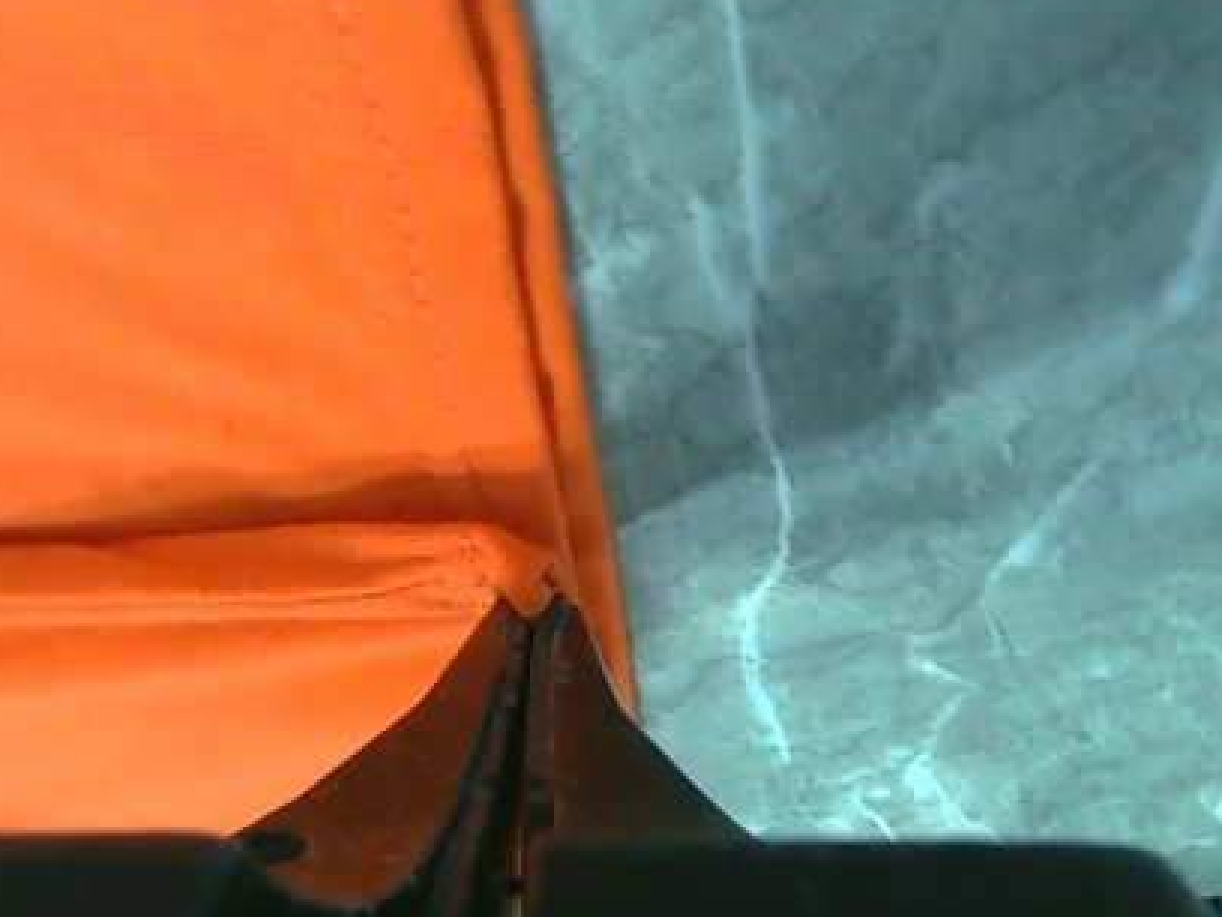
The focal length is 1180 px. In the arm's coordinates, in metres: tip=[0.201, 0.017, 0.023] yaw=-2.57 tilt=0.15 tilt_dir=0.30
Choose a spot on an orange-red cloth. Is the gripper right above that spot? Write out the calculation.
Orange-red cloth: at (91, 394)
Going straight down, the gripper lands at: (550, 564)
Error right in the image ~ -0.056 m
Error up in the image ~ 0.024 m
Image right, in the arm's axes = (cos(yaw), sin(yaw)) = (cos(-2.57), sin(-2.57)) = (-0.841, -0.541)
Image up, in the arm's axes = (-sin(yaw), cos(yaw)) = (0.541, -0.841)
Move = error right * image right + error up * image up = -0.056 * (-0.841, -0.541) + 0.024 * (0.541, -0.841) = (0.060, 0.010) m
New position = tip + move = (0.201, 0.017) + (0.060, 0.010) = (0.261, 0.027) m
Length of the move = sqrt(0.060**2 + 0.010**2) = 0.061 m
Lined up (within 0.02 m)? 0.061 >= 0.02, so no
